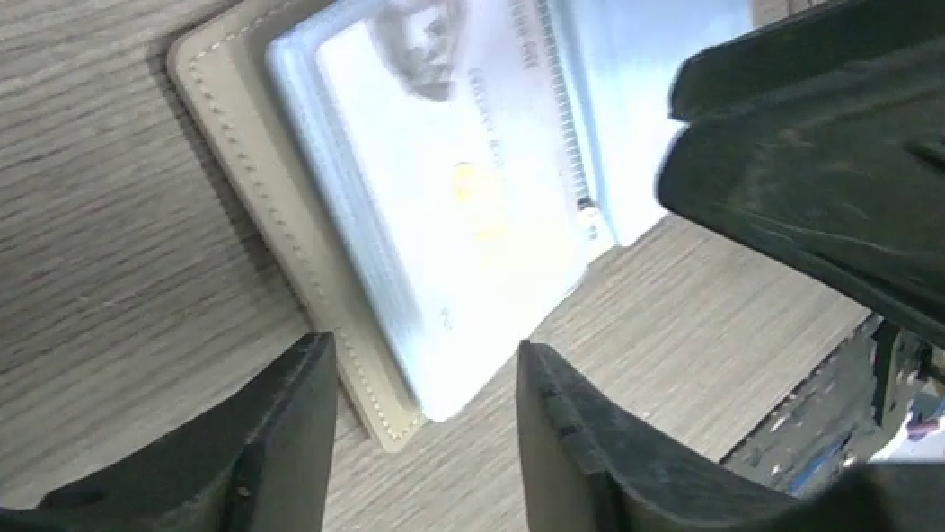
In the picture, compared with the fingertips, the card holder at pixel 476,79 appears higher.
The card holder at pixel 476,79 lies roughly 0.057 meters from the fingertips.
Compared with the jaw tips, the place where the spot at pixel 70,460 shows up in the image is lower.
